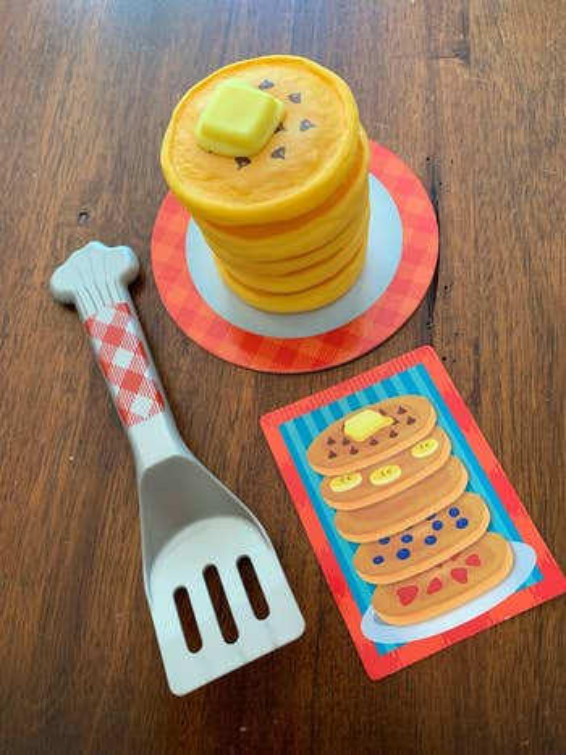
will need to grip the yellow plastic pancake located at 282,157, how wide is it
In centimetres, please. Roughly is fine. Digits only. 9
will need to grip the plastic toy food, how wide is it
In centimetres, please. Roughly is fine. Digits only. 9
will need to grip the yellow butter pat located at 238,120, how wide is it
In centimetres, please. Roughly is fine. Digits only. 4
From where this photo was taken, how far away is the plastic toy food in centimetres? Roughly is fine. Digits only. 50
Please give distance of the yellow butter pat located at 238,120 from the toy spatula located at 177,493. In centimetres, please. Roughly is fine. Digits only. 18
